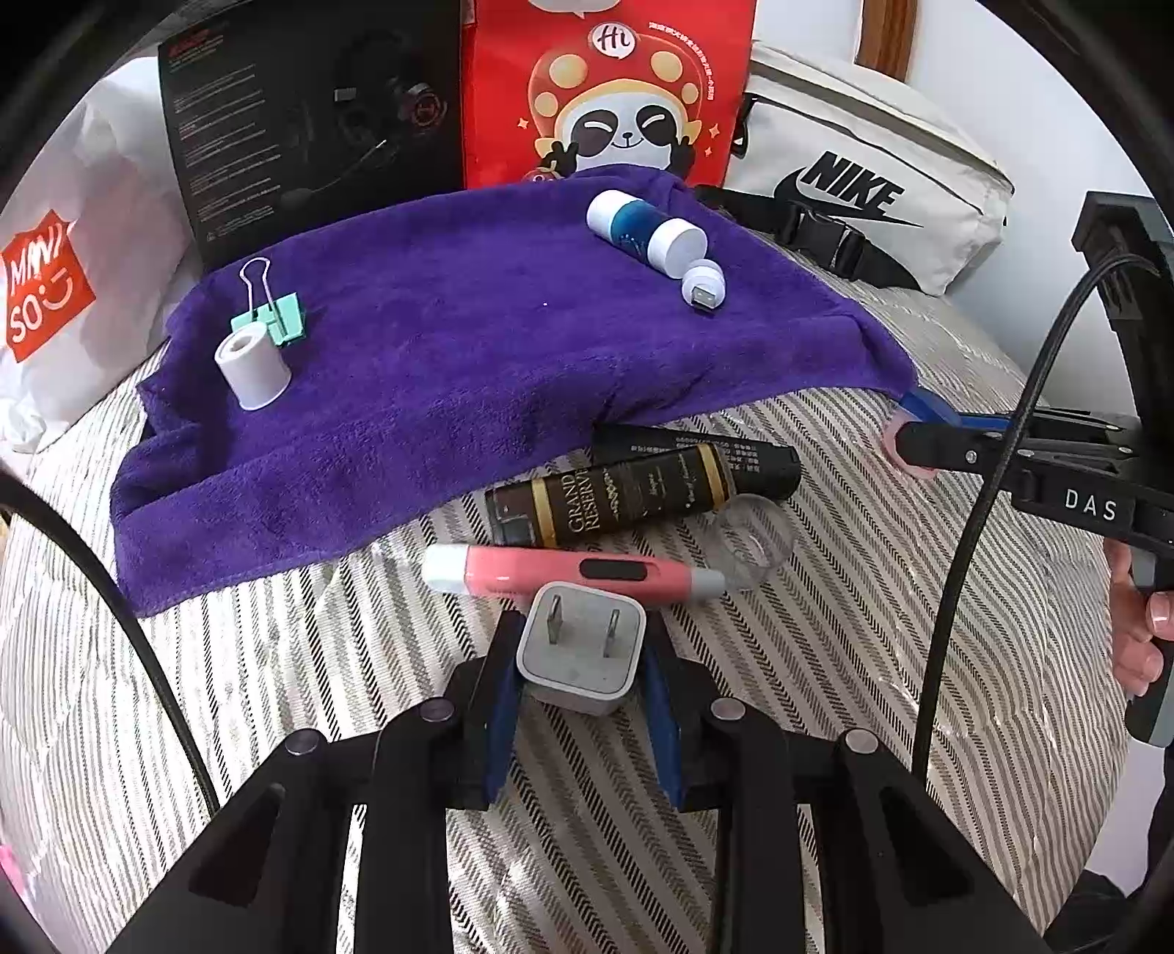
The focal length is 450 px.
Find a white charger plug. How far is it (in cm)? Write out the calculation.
Position in the image: (580, 646)
Opposite edges: (564, 708), (595, 588)
Size in the image = sqrt((595 - 564)^2 + (708 - 588)^2) = 124 px
Physical size ≈ 2.9 cm
Distance = focal length * physical size / size in the image = 450 * 2.9 / 124 = 10.5 cm
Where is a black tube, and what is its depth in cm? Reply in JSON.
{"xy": [734, 459], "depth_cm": 15.3}
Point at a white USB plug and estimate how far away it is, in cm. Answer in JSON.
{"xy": [703, 285], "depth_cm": 20.5}
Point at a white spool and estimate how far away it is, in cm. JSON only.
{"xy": [254, 364], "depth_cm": 14.9}
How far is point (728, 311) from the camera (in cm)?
22.1
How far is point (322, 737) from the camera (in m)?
0.07
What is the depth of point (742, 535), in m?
0.15
